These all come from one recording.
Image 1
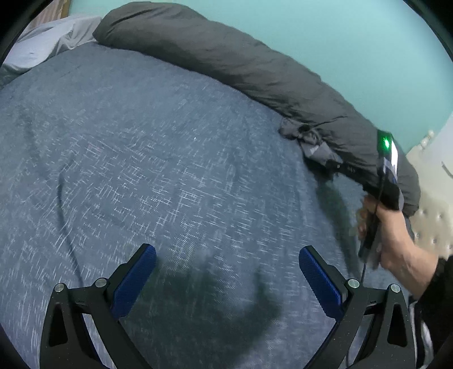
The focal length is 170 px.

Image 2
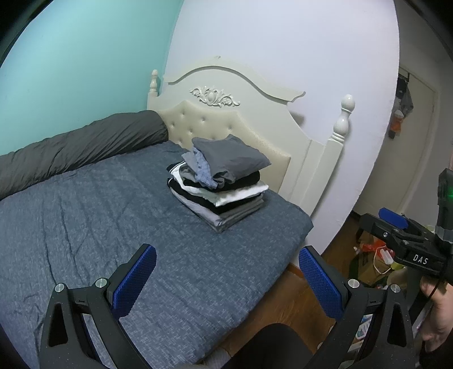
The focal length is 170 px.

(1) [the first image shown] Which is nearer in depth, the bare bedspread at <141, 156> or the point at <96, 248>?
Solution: point at <96, 248>
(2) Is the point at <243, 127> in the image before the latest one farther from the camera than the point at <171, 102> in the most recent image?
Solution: No
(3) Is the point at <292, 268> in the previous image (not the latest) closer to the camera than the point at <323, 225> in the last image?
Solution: Yes
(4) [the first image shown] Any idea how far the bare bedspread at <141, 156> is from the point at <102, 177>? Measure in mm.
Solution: 57
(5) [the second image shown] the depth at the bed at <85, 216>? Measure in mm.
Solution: 514
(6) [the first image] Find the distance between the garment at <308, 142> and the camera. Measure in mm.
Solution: 401
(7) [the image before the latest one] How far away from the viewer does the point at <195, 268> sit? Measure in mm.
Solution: 154
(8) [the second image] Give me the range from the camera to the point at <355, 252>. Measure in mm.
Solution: 1274
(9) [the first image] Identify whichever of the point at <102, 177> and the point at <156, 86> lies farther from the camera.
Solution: point at <156, 86>
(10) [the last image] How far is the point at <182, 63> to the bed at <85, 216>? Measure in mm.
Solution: 1226
